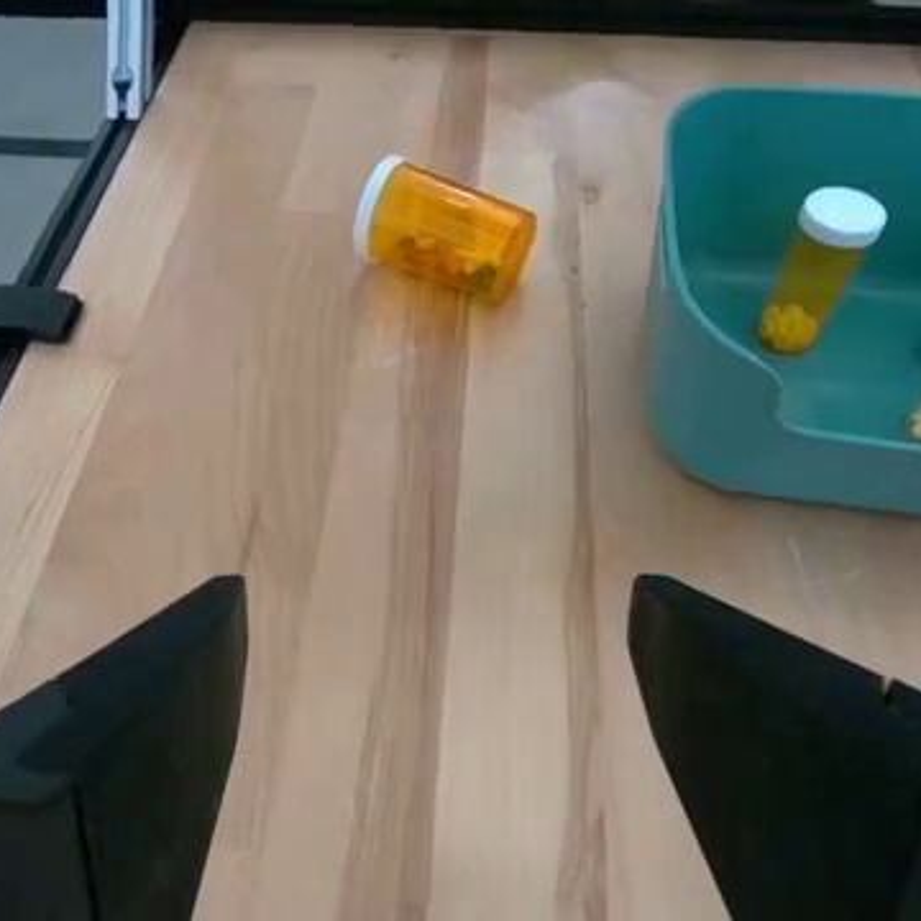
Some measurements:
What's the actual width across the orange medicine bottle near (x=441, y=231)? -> around 0.040 m
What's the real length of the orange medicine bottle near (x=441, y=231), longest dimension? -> around 0.072 m
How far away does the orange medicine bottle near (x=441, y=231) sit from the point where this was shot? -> around 0.339 m
